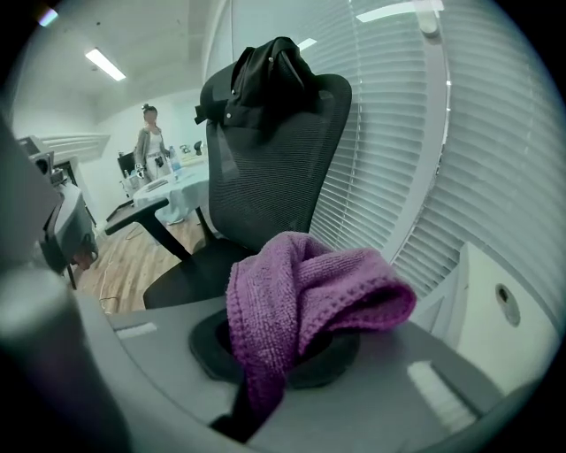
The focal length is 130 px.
How far away from the viewer does point [297, 214] sit?
34.0 cm
Judging by depth only, is point [380, 173] nearer to the viewer than point [195, 219]?
Yes
Report the point-to-point distance between point [393, 226] and point [252, 238].
43.0 cm
I want the one farther from the camera, point [248, 211] or point [299, 220].
Point [248, 211]
Give the 3D distance separating point [248, 211] and point [380, 173].
39.4 cm
Work out how far point [297, 214] is from point [195, 219].
193.2 cm
Let me know the depth of point [393, 226].
26.5 cm
the depth at point [252, 238]?
47.5 cm
